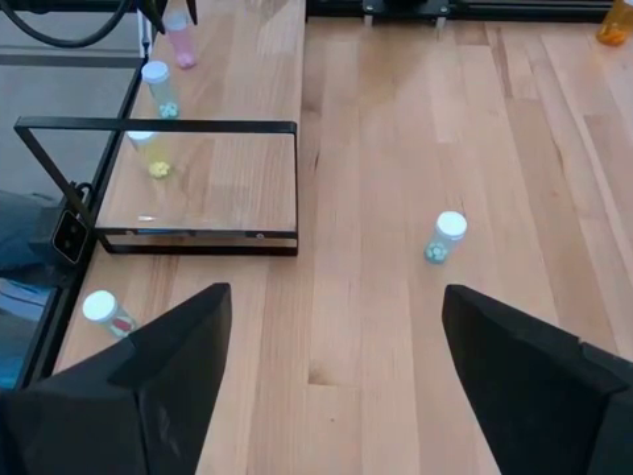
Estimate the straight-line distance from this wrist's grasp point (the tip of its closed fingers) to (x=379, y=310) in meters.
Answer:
0.32

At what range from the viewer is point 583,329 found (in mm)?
413

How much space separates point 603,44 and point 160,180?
2.124 ft

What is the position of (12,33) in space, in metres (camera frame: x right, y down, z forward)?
(-1.572, -1.054, 2.092)

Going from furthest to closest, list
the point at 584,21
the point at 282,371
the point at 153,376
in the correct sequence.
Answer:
the point at 584,21
the point at 282,371
the point at 153,376

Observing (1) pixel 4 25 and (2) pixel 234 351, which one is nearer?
(2) pixel 234 351

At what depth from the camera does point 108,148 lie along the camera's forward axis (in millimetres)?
511

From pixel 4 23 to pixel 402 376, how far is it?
9.056ft

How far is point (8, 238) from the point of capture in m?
0.72

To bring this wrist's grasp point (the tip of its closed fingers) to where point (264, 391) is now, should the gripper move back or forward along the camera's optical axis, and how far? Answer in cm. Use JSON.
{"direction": "forward", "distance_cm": 27.0}

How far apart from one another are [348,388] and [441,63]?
0.46m

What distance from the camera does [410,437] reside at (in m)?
0.36

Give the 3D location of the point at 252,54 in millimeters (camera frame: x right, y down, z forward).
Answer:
(-83, -236, 540)

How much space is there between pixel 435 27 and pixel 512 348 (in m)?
0.67

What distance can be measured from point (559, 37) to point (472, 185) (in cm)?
32.5

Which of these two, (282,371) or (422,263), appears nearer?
(282,371)

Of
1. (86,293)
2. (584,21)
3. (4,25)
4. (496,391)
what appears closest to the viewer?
(496,391)

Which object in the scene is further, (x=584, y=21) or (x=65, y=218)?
(x=584, y=21)

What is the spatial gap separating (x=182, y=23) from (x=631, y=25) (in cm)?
60.8

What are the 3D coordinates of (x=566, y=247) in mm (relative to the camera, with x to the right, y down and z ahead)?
(264, 10, 458)

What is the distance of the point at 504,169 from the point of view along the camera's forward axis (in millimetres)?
509

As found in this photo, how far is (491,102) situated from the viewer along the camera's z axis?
0.56 m

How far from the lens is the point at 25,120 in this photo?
29.5 cm

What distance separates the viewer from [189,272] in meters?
0.44

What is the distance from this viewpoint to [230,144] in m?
0.46

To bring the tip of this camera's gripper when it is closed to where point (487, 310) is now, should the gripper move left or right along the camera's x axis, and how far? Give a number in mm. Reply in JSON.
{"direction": "right", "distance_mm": 31}

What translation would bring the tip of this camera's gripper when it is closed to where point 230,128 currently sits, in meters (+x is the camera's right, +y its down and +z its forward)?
(-0.066, -0.094, 0.181)
